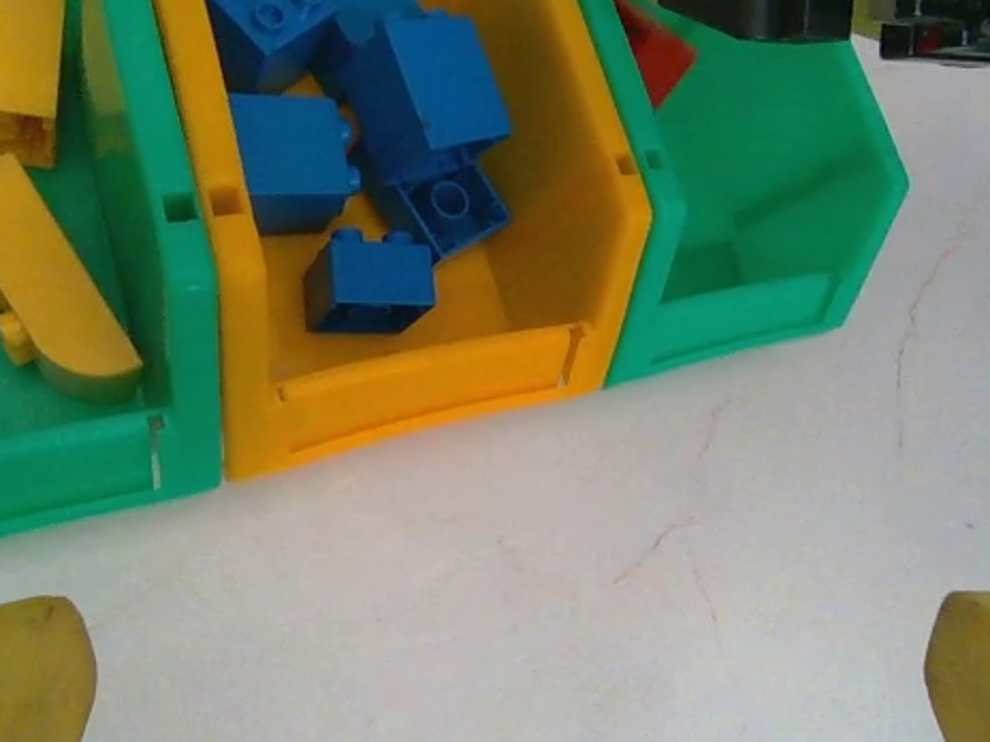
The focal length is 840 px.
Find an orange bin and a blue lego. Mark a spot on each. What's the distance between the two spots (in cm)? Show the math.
Orange bin: pixel (329, 391), depth ~ 21.5 cm
Blue lego: pixel (368, 286), depth ~ 24.0 cm
Gap across the image ~ 2.9 cm
Depth gap = 24.0 - 21.5 = 2.5 cm
Total distance = sqrt(gap across the image**2 + depth gap**2) = sqrt(2.9**2 + 2.5**2) = 3.8 cm
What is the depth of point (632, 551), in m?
0.295
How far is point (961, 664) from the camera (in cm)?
8.7
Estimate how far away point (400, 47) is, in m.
0.236
